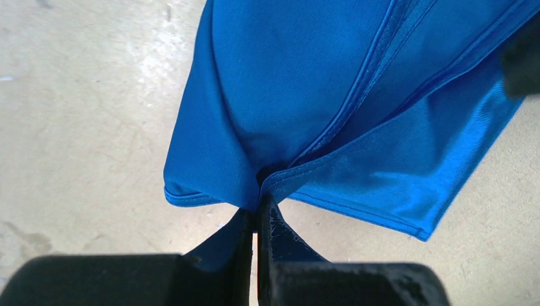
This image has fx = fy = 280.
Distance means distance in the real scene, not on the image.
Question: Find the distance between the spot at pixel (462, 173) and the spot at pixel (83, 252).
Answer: My estimate is 27.1 centimeters.

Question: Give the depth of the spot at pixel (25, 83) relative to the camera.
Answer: About 15.8 centimeters.

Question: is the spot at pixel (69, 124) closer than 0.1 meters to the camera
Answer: no

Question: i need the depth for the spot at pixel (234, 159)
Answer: 12.4 centimeters, roughly.

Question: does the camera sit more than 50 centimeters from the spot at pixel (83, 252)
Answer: no

